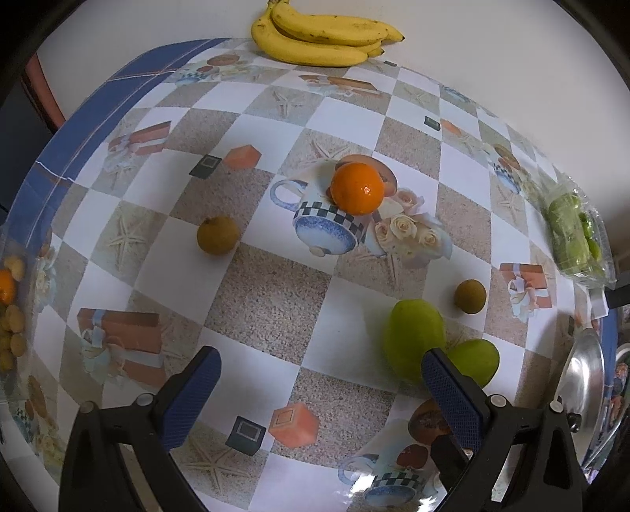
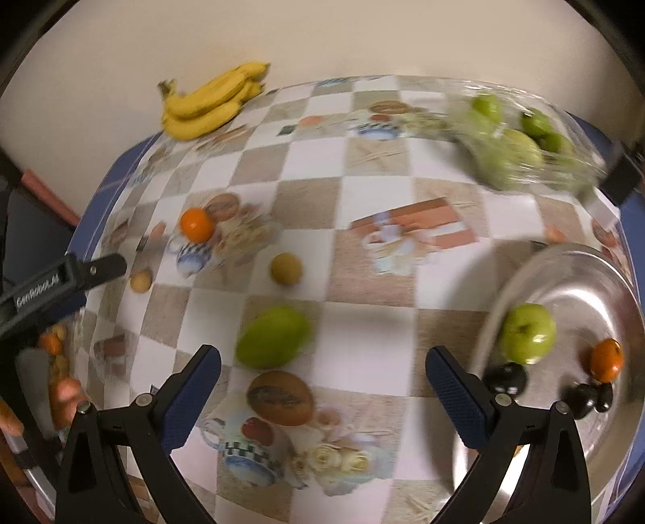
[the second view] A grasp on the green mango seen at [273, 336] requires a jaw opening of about 4cm.
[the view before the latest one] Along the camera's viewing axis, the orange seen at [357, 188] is 14cm out.
